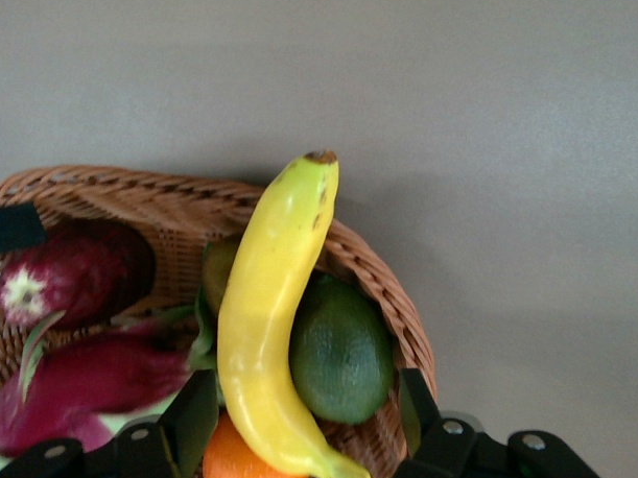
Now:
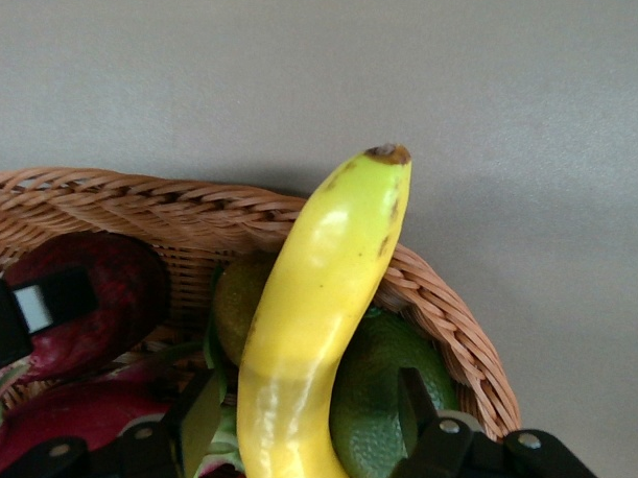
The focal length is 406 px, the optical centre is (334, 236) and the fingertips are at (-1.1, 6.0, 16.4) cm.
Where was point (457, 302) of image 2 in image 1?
[385, 269]
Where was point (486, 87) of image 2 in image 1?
[421, 101]
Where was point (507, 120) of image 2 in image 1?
[438, 128]
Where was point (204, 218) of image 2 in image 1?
[194, 205]
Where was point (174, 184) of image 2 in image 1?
[172, 178]
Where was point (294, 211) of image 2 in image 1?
[258, 198]
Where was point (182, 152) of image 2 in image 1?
[179, 152]
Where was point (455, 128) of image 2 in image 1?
[397, 134]
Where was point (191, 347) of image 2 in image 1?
[185, 311]
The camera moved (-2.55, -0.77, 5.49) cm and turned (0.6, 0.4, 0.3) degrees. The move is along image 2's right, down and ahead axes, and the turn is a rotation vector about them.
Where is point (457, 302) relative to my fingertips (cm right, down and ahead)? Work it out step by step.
In image 1: (385, 269)
Lens distortion: small
With the camera's turn undone = (385, 269) rotated by (-0.6, -0.4, -0.3) degrees = (382, 273)
Shift in x = 382 - 457 = -75 px
Pixels from centre = 382 - 334 = 48 px
Depth = (focal length × move right - pixels from centre × move ahead) / shift = (406 × (-2.55) - 48 × 5.49) / (-75) = (-1035.3 - 263.52) / (-75) = -1298.82 / (-75) = 17.3 cm
Right of the camera = (x - centre x) × depth / focal length = (457 - 334) × 17.3 / 406 = 5.2 cm
Down from the camera = (y - centre y) × depth / focal length = (302 - 236) × 17.3 / 406 = 2.8 cm
Offset = (right, down, depth) - fingertips = (5.2, 2.8, 17.3) - (-1.1, 6.0, 16.4) = (6.3, -3.2, 0.9) cm
Between the fingers? no
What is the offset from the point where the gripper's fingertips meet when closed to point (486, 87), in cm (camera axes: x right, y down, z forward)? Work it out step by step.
In image 1: (421, 101)
Lens distortion: small
With the camera's turn undone = (421, 101) rotated by (-0.6, -0.4, -0.3) degrees = (417, 105)
Shift in x = 417 - 486 = -69 px
Pixels from centre = 417 - 334 = 83 px
Depth = (focal length × move right - pixels from centre × move ahead) / shift = (406 × (-2.55) - 83 × 5.49) / (-69) = (-1035.3 - 455.67) / (-69) = -1490.97 / (-69) = 21.6 cm
Right of the camera ≈ 8.2 cm
Down from the camera ≈ -8.1 cm
Offset = (right, down, depth) - fingertips = (8.2, -8.1, 21.6) - (-1.1, 6.0, 16.4) = (9.3, -14.1, 5.2) cm
Between the fingers? no
